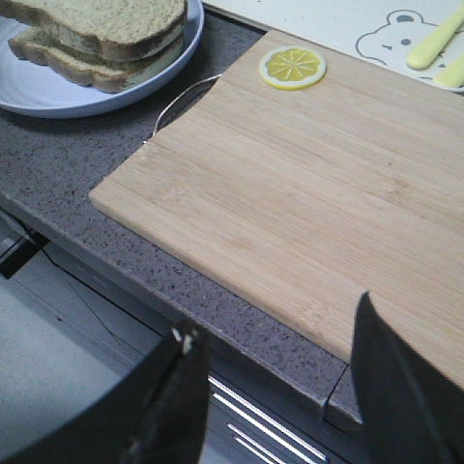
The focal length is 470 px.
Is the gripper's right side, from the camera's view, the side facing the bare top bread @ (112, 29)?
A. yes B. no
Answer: B. no
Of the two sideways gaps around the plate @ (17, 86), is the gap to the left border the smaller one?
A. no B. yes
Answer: B. yes
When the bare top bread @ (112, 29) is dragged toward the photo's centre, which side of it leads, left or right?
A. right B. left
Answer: A. right
